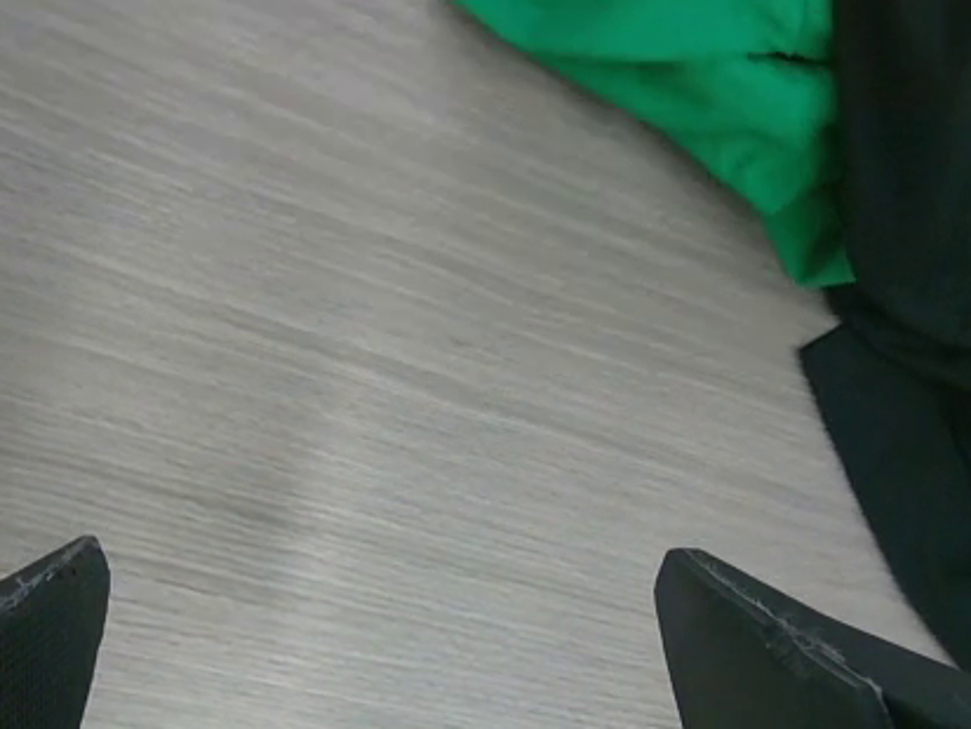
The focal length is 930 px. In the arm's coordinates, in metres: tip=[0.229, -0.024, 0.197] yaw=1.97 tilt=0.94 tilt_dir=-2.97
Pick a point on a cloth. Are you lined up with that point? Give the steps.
Cloth: pixel (708, 45)
Going straight down, the gripper lands at: (237, 518)
Gap right in the image ≈ 0.150 m
Gap up in the image ≈ 0.163 m
Image right, in the arm's axes = (cos(yaw), sin(yaw)) = (cos(1.97), sin(1.97)) = (-0.389, 0.921)
Image up, in the arm's axes = (-sin(yaw), cos(yaw)) = (-0.921, -0.389)
Move = gap right × image right + gap up × image up = 0.150 × (-0.389, 0.921) + 0.163 × (-0.921, -0.389) = (-0.208, 0.075) m
Target = tip + move = (0.229, -0.024) + (-0.208, 0.075) = (0.021, 0.051) m
Length of the move = √((-0.208)² + 0.075²) = 0.221 m
Lined up (within 0.02 m)? 0.221 ≥ 0.02, so no
